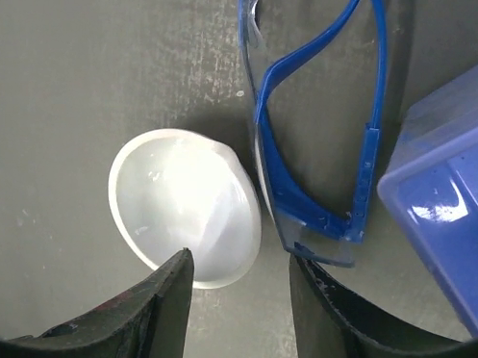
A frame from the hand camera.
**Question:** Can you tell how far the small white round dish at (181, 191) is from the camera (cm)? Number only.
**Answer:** 15.4

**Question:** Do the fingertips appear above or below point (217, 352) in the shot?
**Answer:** above

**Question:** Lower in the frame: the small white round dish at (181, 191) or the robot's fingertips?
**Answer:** the robot's fingertips

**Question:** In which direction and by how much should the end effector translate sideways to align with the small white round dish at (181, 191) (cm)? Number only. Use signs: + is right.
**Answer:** -2.5

